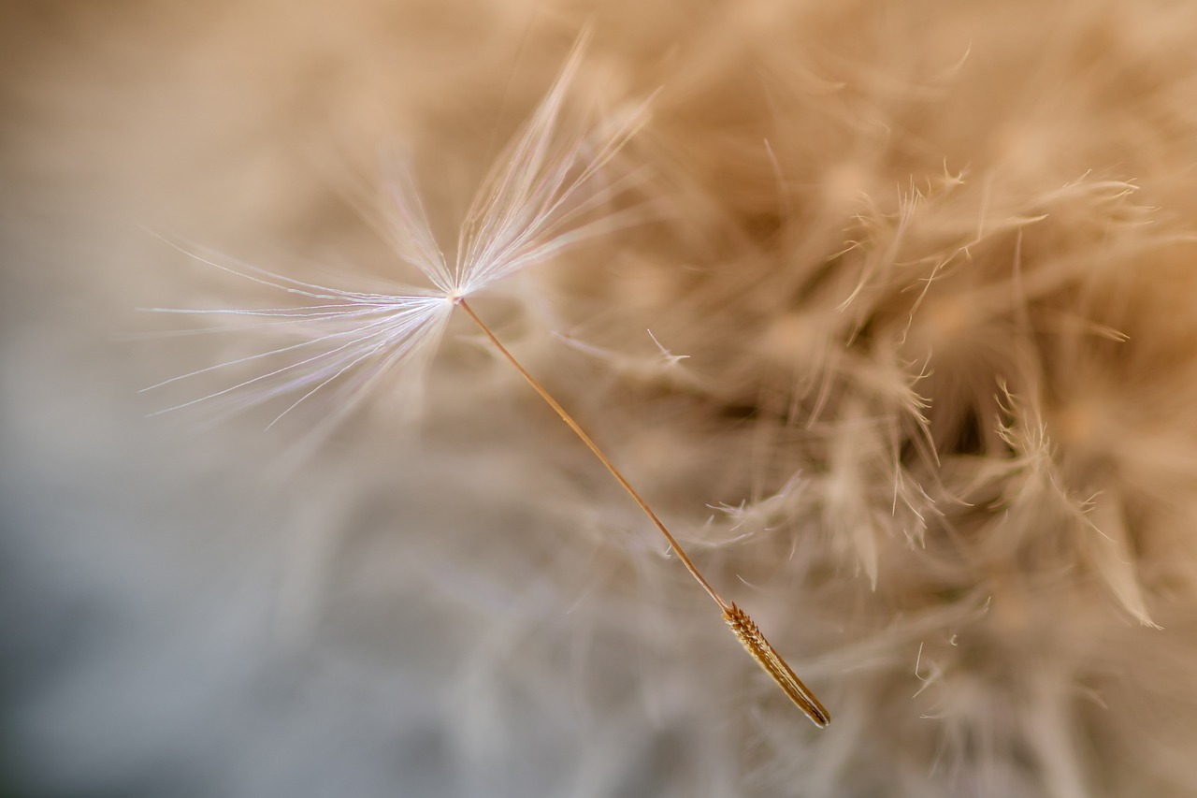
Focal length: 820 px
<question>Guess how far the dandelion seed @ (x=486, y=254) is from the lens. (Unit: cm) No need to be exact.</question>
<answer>It's about 2 centimeters away.</answer>
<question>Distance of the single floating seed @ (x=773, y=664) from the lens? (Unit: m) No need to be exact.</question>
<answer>About 0.02 meters.</answer>
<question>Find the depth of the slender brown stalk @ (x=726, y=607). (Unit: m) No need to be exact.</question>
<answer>Close to 0.02 meters.</answer>
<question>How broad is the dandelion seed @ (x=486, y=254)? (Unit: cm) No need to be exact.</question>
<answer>About 1 centimeter across.</answer>
